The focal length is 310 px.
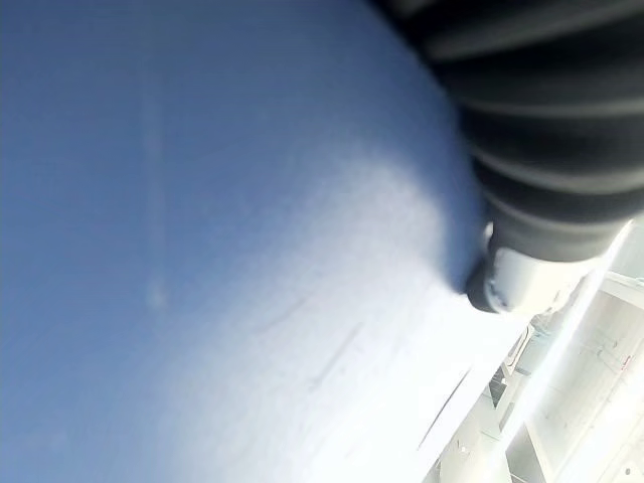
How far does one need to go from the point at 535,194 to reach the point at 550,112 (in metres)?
0.024

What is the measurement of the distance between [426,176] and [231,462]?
0.098 m

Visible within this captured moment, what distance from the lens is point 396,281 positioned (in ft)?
0.283

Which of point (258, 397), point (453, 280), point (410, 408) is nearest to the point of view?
point (258, 397)

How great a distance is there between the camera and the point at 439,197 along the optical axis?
3.24 inches

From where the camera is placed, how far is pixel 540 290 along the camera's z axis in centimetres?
10.4

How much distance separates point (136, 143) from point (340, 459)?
119mm

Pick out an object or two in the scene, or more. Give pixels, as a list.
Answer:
- blue cover (200, 232)

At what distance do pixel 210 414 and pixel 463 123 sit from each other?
0.094 m

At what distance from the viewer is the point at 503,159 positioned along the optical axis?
74mm

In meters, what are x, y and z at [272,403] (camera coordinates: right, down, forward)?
(-0.014, 0.035, 0.079)

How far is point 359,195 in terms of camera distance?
65 mm

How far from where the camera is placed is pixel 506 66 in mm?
58

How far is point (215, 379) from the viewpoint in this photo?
6.4cm

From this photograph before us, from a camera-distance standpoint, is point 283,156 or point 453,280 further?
point 453,280

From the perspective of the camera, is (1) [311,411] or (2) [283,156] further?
(1) [311,411]

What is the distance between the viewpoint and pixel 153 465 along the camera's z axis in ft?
0.256

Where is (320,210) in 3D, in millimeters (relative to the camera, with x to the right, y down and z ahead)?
(-2, -10, 61)
